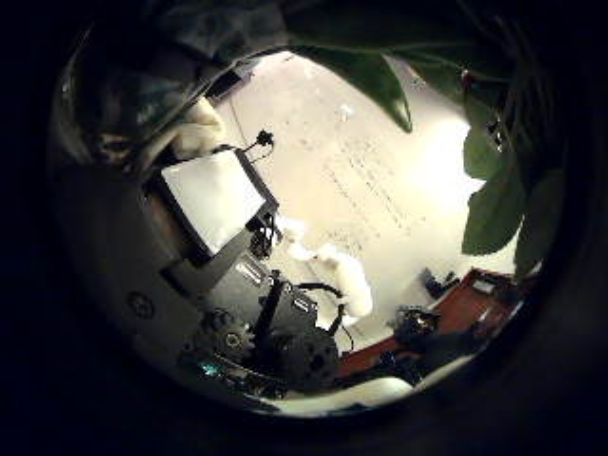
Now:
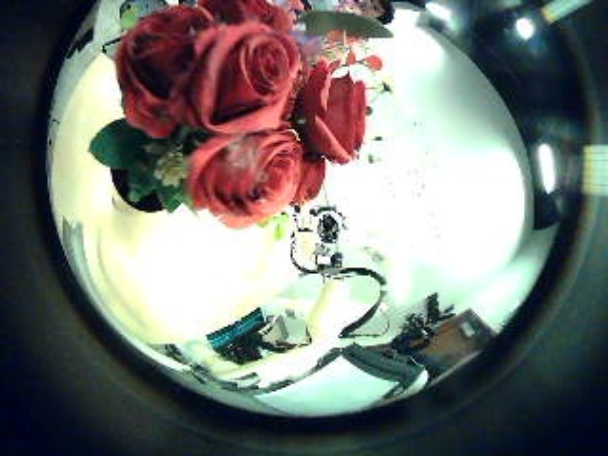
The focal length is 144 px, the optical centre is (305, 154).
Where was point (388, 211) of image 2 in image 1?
[342, 211]
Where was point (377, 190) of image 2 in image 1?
[325, 194]
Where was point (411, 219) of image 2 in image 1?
[367, 211]
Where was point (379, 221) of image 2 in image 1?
[336, 223]
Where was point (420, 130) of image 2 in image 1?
[352, 124]
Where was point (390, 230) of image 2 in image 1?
[350, 229]
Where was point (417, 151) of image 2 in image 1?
[353, 145]
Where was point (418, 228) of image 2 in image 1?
[379, 218]
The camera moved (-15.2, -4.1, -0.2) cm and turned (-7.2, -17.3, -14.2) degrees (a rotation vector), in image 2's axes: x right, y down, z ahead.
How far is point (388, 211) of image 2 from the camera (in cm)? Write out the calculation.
Same point in image 1: (342, 211)
Lens distortion: too large to triangulate
Depth ~ 92.8 cm
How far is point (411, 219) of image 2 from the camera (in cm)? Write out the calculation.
Same point in image 1: (367, 211)
Lens distortion: too large to triangulate
Depth ~ 82.7 cm
